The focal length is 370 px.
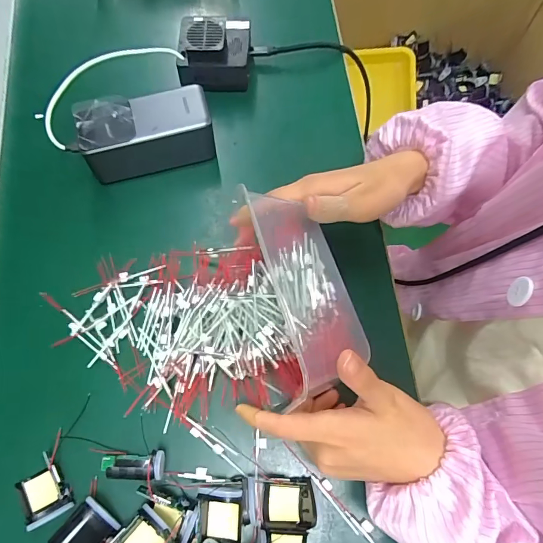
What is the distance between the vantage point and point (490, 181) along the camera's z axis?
355mm

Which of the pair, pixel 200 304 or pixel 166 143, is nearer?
pixel 200 304

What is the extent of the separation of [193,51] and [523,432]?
44.8 cm

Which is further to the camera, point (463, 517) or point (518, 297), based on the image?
point (518, 297)

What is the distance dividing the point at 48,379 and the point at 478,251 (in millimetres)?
392

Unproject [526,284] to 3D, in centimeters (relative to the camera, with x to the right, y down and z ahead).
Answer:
(16.4, 1.2, 26.1)

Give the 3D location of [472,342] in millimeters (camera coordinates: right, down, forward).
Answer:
(160, 61, 312)

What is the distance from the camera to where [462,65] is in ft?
3.957

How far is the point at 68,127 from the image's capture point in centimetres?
39.4

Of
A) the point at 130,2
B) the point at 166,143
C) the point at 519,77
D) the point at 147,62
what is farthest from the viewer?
the point at 519,77

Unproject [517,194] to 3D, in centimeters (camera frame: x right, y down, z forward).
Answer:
(17.0, -5.0, 29.0)

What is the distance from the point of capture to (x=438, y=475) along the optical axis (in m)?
0.242

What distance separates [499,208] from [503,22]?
3.653ft

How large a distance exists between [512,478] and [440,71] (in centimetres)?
123.2

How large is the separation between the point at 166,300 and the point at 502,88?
123.4 cm

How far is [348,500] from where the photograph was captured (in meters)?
0.292

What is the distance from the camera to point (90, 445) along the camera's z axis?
297mm

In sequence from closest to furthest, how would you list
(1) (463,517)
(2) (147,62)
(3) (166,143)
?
(1) (463,517) < (3) (166,143) < (2) (147,62)

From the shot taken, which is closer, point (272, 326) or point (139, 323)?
point (272, 326)

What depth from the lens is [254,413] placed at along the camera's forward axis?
267 mm

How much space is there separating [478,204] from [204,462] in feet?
1.116

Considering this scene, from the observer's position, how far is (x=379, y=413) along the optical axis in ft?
0.799

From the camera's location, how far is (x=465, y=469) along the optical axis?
0.231m
